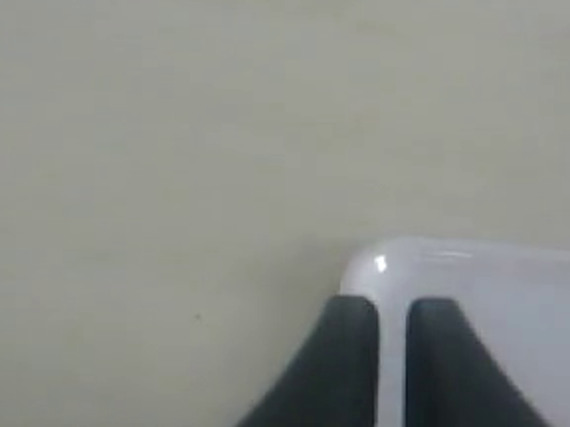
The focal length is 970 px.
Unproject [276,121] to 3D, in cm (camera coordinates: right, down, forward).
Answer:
(-0.5, -4.7, 50.2)

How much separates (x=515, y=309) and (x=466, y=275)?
2.7 centimetres

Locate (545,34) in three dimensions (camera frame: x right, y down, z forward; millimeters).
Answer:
(159, -110, 580)

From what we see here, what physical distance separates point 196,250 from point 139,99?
11.7 centimetres

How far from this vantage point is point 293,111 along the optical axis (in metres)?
0.509

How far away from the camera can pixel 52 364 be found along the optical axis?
0.380 m

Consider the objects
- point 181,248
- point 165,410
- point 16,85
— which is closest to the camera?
point 165,410

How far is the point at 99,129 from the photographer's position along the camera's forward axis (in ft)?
1.610

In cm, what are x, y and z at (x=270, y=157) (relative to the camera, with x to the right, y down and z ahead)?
(-0.7, -2.8, 47.9)

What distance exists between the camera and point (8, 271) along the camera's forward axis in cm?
41.6

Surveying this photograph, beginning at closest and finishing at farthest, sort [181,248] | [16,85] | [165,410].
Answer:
[165,410], [181,248], [16,85]

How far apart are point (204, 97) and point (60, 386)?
191mm

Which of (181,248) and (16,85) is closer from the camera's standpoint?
(181,248)

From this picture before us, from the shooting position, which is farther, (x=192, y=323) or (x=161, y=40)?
(x=161, y=40)

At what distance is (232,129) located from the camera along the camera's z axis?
1.623 feet

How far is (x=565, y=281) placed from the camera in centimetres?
41.4

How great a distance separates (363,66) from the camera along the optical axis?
21.42 inches

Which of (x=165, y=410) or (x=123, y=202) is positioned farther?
(x=123, y=202)

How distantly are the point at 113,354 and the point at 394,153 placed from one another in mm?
176

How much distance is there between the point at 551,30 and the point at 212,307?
305 millimetres

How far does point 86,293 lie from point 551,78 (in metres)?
0.289

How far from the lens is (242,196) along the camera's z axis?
456 mm

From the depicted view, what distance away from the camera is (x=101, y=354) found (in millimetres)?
384
